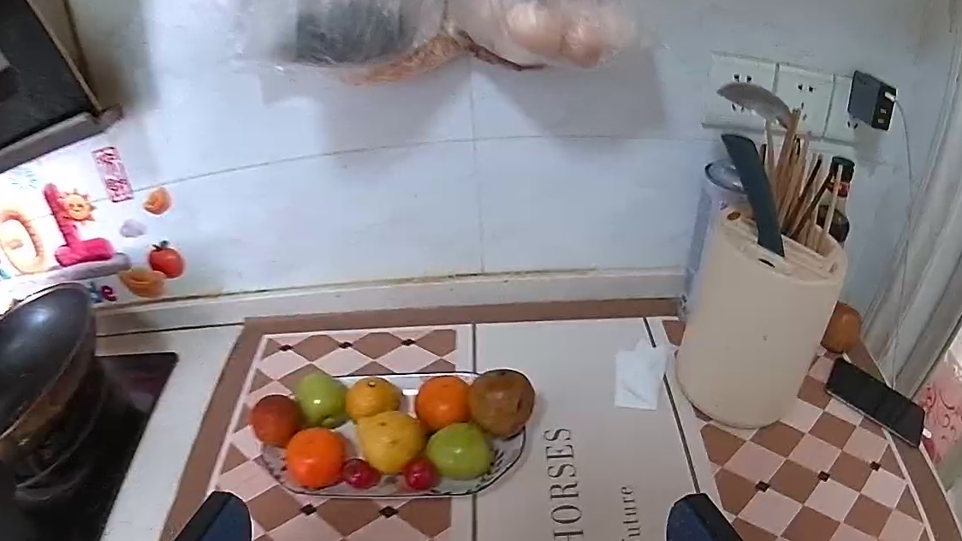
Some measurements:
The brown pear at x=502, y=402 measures 6.4 centimeters across.
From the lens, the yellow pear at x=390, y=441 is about 48.5 centimeters away.
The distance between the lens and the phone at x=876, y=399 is 51.7 centimeters.
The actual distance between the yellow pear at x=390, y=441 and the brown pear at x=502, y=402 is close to 11.0 centimeters.
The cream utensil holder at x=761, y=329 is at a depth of 44.5 centimeters.
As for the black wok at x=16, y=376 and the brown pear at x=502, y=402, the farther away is the black wok.
